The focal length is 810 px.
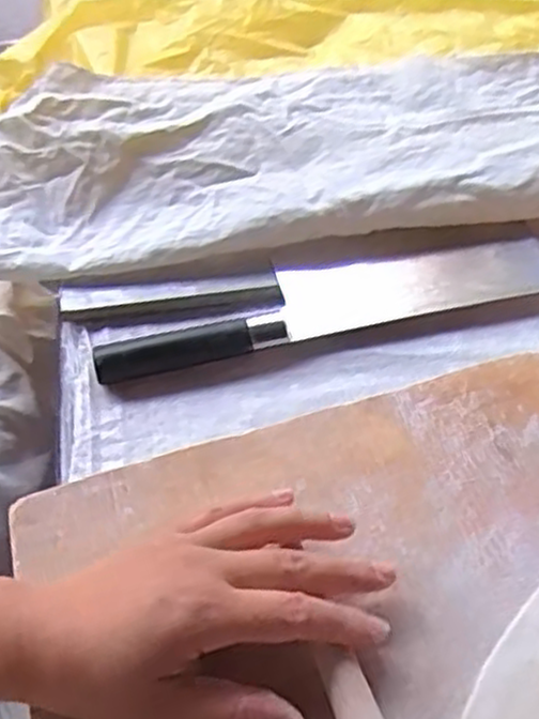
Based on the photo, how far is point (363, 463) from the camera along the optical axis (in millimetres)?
430

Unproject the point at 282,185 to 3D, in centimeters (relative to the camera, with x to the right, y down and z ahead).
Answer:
(0.9, -11.8, 54.1)

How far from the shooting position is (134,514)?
42.0 centimetres

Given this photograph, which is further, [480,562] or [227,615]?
[480,562]

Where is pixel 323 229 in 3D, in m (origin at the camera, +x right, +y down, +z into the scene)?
(0.035, -0.085, 0.527)

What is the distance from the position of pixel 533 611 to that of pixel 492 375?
0.137 metres

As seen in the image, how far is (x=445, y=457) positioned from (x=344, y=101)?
0.978ft

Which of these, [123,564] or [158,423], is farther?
[158,423]

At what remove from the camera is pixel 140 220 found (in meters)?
0.543

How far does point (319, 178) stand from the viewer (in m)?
0.543

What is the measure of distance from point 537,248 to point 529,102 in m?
0.133

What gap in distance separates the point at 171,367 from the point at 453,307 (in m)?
0.181

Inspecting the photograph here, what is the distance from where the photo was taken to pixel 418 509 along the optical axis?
41.2 cm

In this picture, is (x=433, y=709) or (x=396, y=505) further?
(x=396, y=505)

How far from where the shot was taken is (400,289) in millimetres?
524

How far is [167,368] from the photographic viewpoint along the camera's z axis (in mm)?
490

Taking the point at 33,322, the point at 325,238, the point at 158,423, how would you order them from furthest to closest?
the point at 33,322 → the point at 325,238 → the point at 158,423

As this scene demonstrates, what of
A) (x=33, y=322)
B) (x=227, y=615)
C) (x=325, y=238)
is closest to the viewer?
(x=227, y=615)

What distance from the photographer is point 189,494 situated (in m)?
0.426

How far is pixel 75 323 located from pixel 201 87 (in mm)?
221

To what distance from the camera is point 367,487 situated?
0.420 metres

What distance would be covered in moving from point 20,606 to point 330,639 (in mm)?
130

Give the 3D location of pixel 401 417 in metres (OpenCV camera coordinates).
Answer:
(0.072, 0.032, 0.447)
